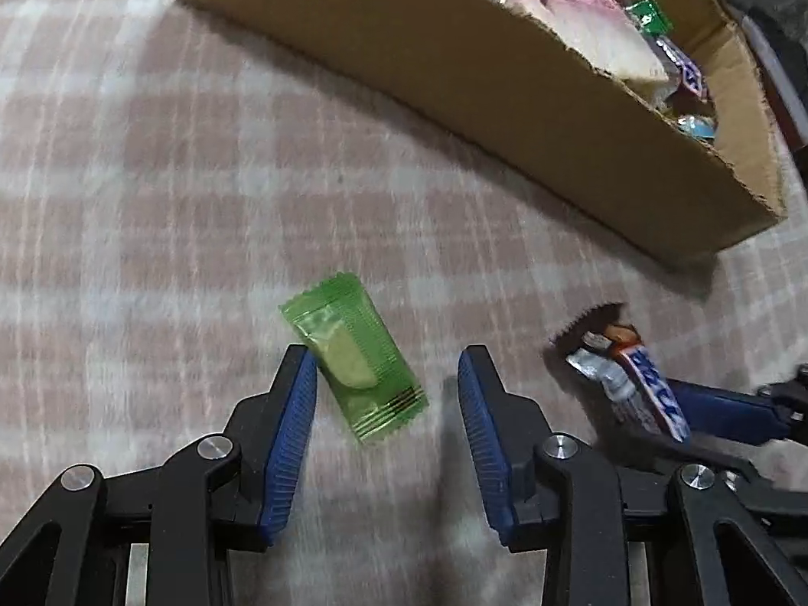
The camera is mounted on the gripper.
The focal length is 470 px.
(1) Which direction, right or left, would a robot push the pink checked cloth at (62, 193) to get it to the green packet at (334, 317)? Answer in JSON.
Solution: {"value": "right"}
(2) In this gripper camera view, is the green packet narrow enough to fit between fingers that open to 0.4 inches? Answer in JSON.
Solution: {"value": false}
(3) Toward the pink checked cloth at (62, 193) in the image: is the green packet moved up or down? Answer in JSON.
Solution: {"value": "up"}
